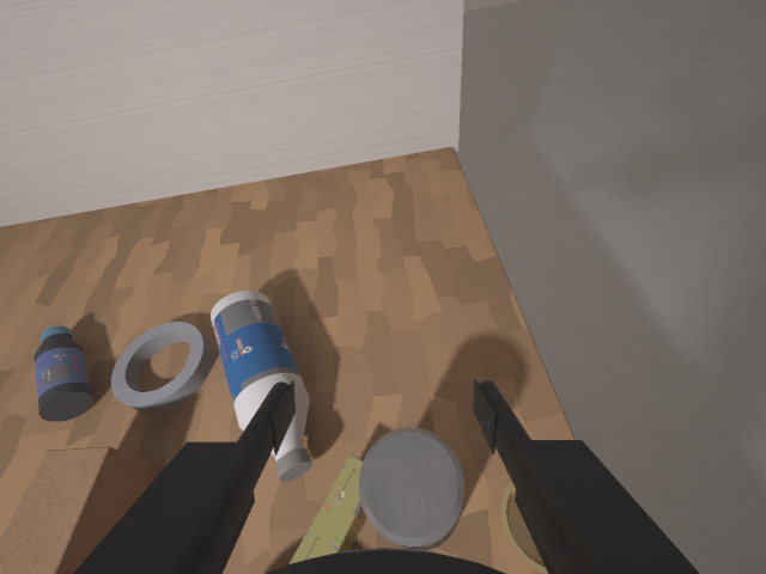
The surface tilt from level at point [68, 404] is 90°.
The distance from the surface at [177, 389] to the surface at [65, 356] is 0.15m.
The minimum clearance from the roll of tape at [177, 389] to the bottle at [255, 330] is 0.02m.
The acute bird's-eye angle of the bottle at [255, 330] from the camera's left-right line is 62°.
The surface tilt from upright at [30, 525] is 90°.
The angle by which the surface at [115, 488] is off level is 90°.
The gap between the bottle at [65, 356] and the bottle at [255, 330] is 0.15m.
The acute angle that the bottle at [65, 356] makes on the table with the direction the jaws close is 53°.
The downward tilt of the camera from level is 52°.
